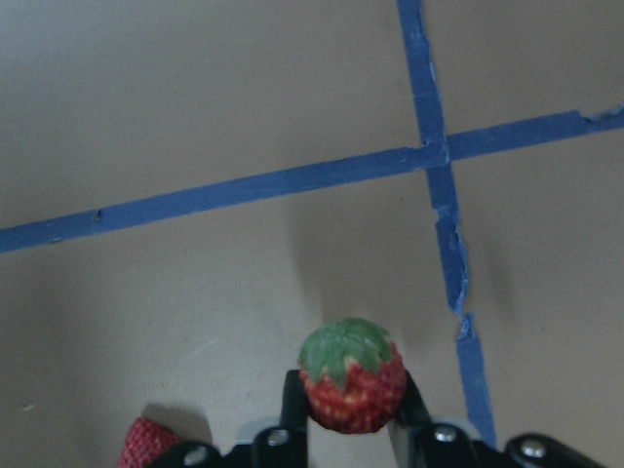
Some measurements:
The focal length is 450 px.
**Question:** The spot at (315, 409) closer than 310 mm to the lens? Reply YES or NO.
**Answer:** YES

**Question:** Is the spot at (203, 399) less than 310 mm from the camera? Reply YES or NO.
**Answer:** YES

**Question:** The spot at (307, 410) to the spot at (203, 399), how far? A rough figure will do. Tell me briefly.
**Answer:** 72 mm

